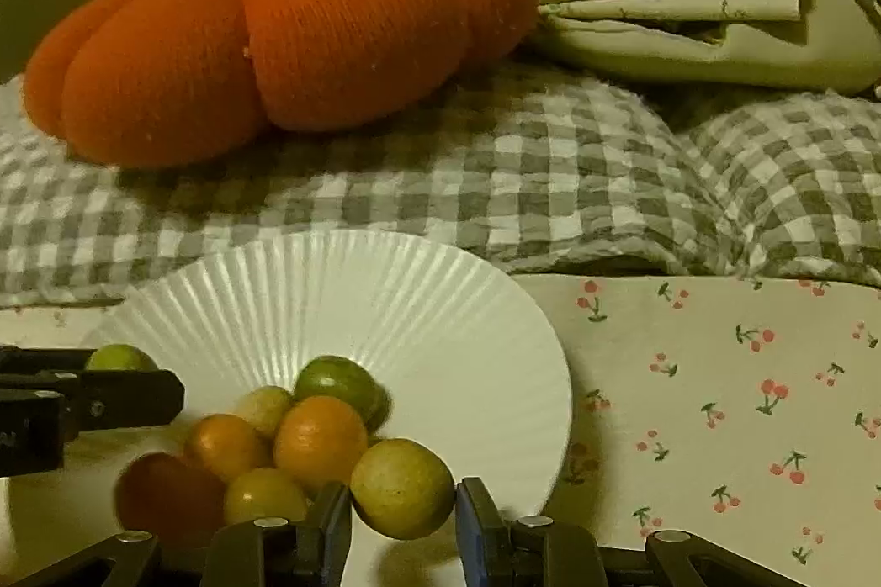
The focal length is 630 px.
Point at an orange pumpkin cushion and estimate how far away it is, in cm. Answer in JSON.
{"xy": [329, 34], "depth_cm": 28.4}
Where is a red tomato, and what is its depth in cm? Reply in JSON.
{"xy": [170, 497], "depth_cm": 18.0}
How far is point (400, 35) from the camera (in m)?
0.289
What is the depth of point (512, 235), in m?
0.294
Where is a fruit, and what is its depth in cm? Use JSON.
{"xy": [399, 482], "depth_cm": 13.2}
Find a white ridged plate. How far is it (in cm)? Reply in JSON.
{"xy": [469, 360], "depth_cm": 24.0}
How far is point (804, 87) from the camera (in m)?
0.347
